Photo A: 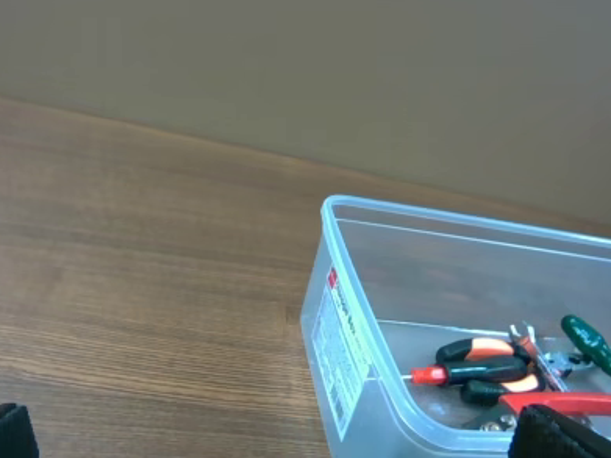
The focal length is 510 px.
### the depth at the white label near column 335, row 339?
11.3 inches from the camera.

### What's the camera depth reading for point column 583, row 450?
I'd estimate 3.0 inches.

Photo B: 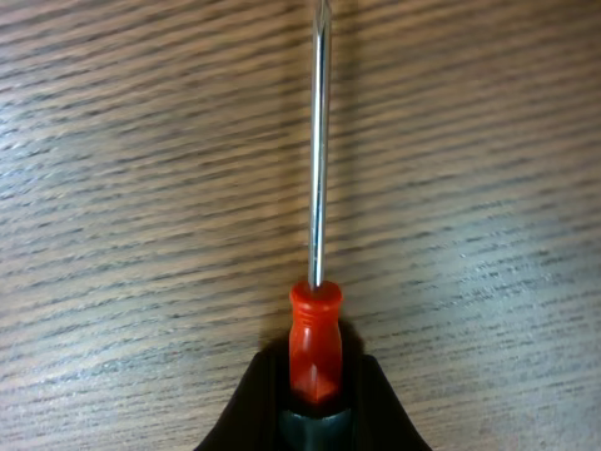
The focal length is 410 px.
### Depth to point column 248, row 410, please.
The camera is 2.5 inches from point column 248, row 410.

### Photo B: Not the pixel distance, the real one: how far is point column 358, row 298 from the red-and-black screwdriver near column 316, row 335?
About 0.6 inches apart.

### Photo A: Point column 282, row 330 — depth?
About 14.2 inches.

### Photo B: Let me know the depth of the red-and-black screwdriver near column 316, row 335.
Approximately 3.1 inches.

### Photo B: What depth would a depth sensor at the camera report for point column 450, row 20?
The depth is 2.7 inches.

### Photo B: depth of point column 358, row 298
3.6 inches or so.

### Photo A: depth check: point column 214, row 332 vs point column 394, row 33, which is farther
Point column 394, row 33 is more distant.

